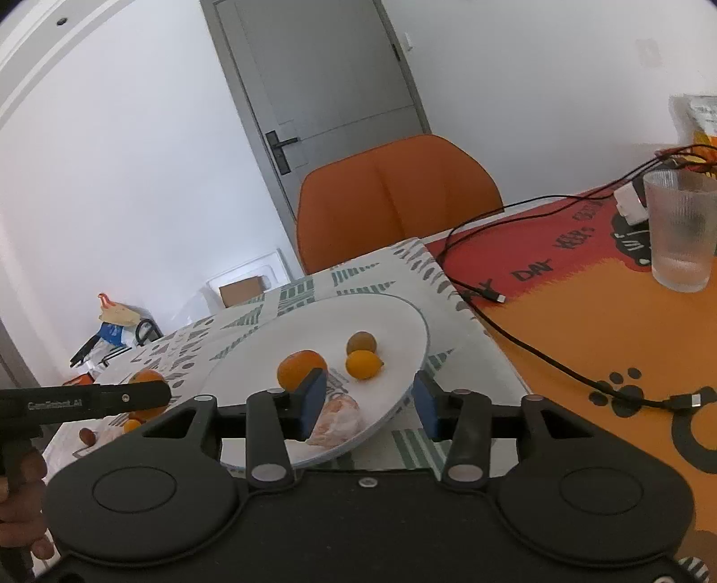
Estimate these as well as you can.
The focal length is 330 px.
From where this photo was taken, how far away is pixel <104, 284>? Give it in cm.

Pixel <104, 284> sits about 161.4 centimeters away.

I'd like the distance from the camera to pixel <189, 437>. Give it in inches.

I'd estimate 2.5 inches.

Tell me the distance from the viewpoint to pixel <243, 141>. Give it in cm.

Estimated at 147.6 centimeters.

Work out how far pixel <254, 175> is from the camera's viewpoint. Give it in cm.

155.3 centimeters from the camera.

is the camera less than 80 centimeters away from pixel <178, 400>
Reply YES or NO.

YES.

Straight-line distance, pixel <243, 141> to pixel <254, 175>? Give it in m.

approx 0.189 meters

